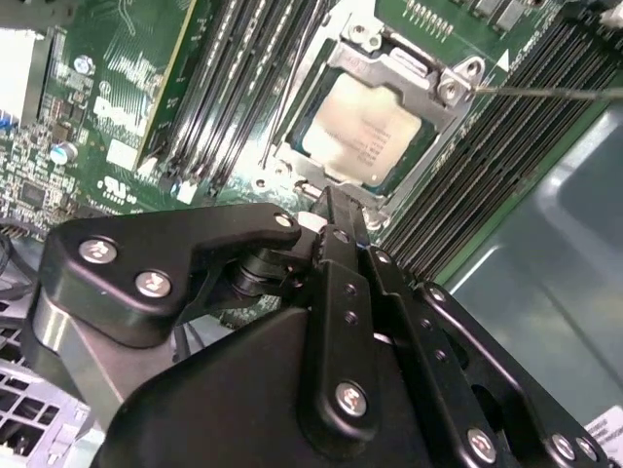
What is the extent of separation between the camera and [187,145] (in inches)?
7.23

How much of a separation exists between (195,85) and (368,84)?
7.6 cm

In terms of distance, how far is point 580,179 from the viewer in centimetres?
17.7

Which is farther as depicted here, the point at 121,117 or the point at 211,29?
the point at 121,117

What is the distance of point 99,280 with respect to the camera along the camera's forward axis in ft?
0.21

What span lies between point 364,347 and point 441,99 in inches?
5.20

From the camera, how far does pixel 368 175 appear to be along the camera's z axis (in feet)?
0.61

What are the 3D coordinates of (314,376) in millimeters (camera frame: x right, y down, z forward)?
(1, 24, 65)

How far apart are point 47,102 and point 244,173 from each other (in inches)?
3.83

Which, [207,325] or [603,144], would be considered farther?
[207,325]

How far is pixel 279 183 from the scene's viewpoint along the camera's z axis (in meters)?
0.19

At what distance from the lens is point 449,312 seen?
0.11 metres

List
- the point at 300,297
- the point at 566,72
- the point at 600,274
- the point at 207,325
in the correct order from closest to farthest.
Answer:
the point at 300,297 < the point at 600,274 < the point at 566,72 < the point at 207,325

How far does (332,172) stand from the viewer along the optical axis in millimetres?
186

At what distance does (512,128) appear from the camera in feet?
0.58

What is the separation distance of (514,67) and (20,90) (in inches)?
8.57

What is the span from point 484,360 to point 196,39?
0.15 m

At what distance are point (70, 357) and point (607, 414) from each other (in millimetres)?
151

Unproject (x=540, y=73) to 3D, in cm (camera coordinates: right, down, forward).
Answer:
(10.0, -6.9, 16.6)

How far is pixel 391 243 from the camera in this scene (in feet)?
0.69

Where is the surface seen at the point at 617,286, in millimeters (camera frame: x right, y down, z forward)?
(110, 19, 137)

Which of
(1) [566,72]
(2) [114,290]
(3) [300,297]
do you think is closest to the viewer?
(2) [114,290]
